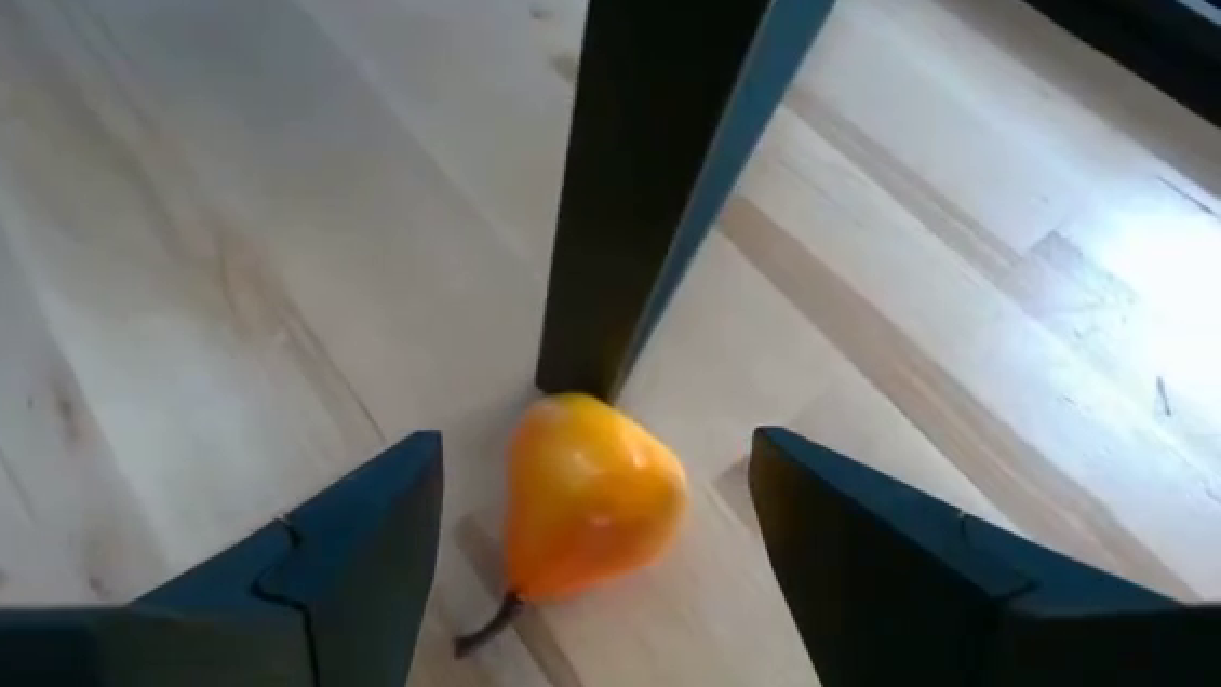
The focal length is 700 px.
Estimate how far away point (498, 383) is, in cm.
14.5
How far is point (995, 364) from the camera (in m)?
0.15
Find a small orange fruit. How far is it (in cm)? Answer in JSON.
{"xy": [591, 495], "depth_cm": 11.0}
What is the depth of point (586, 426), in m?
0.11
